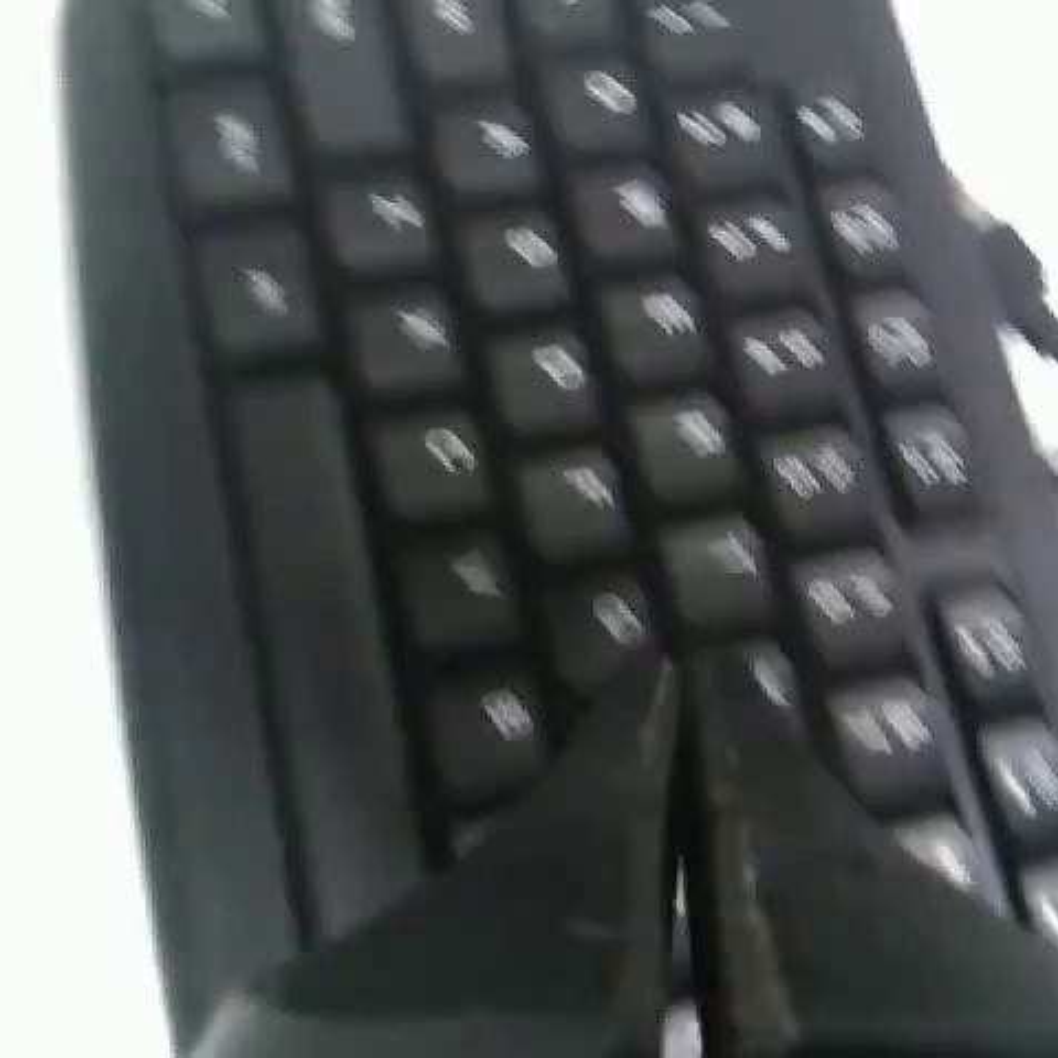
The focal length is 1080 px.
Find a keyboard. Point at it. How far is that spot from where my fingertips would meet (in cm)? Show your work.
Where the fingertips would meet: pixel (684, 790), depth ≈ 12.0 cm
Keyboard: pixel (543, 340), depth ≈ 16.6 cm
Ahead = object depth − fingertip depth = 16.6 − 12.0 = 4.6 cm
Right of the fingertips ≈ -2.1 cm
Down from the fingertips ≈ -5.6 cm
Distance = √(ahead² + right² + down²) = √(4.6² + (-2.1)² + (-5.6)²) = 7.5 cm
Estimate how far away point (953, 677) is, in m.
0.16
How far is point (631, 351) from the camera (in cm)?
16.7
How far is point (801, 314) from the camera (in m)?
0.17
